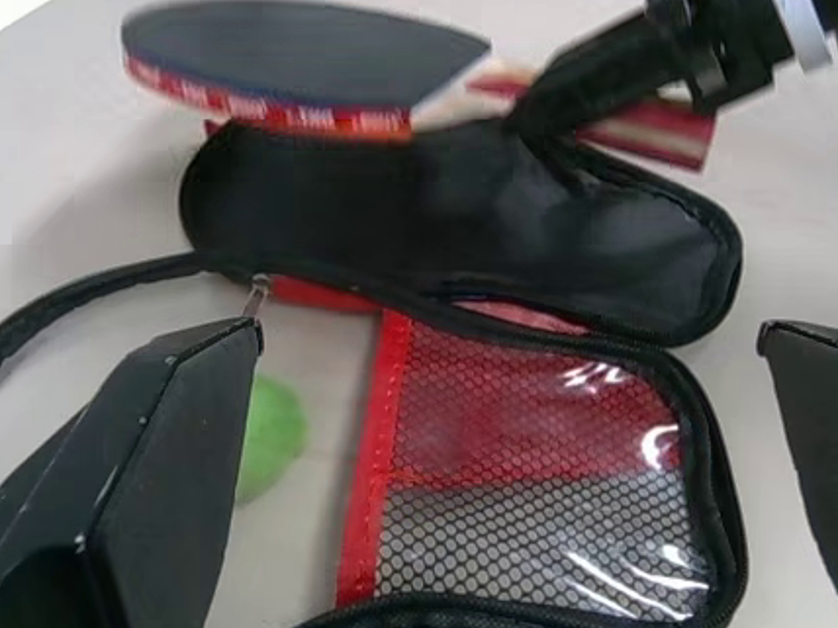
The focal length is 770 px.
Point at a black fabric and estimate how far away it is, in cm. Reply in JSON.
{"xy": [457, 212], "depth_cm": 35.2}
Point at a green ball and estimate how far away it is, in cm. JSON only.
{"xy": [275, 421], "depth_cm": 26.9}
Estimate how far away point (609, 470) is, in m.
0.256
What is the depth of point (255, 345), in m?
0.102
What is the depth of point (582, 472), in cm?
25.6
